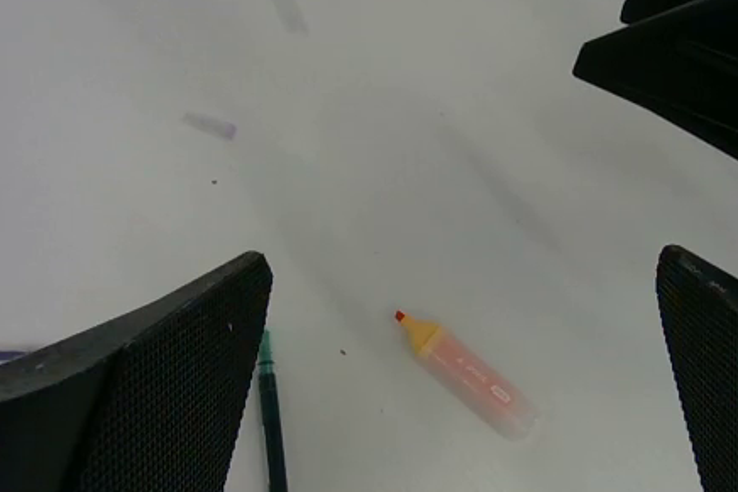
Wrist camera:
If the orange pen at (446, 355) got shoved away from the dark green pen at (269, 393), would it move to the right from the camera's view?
Yes.
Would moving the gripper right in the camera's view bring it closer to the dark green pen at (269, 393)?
No.
